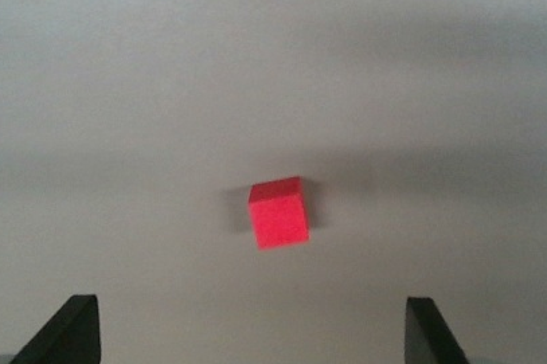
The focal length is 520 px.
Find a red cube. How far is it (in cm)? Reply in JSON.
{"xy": [277, 208], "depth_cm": 32.7}
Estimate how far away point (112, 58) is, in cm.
32.6
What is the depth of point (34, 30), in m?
0.32
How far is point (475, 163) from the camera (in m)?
0.34
